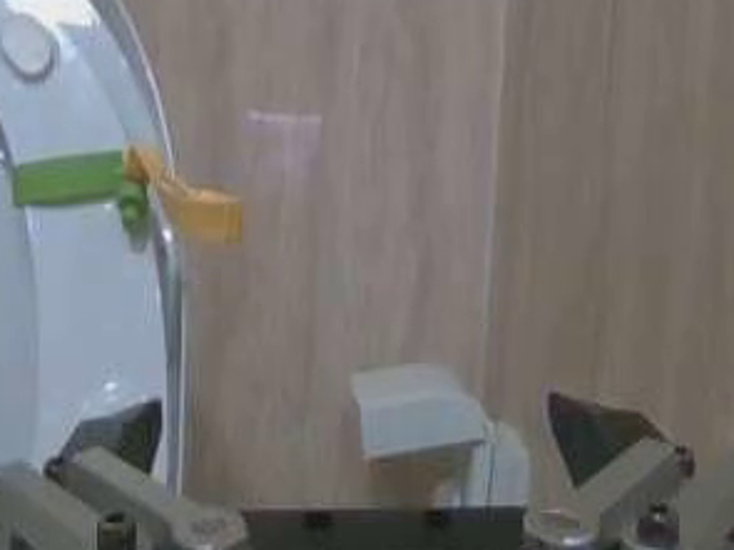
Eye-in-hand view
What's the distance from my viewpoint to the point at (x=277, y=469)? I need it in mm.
about 800 mm
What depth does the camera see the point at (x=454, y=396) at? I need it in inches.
about 27.5 in
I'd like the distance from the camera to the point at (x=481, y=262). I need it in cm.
about 81.9 cm
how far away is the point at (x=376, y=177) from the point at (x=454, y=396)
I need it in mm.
about 197 mm
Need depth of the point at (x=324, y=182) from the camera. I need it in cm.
about 80.6 cm
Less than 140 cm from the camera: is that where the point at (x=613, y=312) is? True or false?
true
